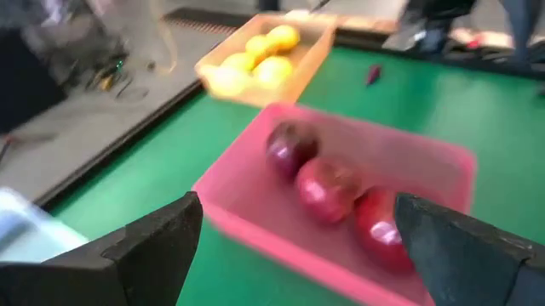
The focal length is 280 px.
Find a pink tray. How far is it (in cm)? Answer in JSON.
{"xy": [411, 162], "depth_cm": 33.6}
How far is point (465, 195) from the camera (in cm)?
26.0
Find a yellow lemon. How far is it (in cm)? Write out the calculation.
Position in the image: (284, 35)
Edges: (276, 27), (295, 46)
Span in pixels = √((295 − 276)² + (46 − 27)²) = 27 px
Physical span ≈ 6.0 cm
Distance from the camera = focal length × physical span / span in pixels = 280 × 6.0 / 27 = 62.2 cm
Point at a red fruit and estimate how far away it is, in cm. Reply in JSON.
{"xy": [379, 236], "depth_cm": 24.8}
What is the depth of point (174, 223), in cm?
8.2
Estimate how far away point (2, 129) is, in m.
2.19
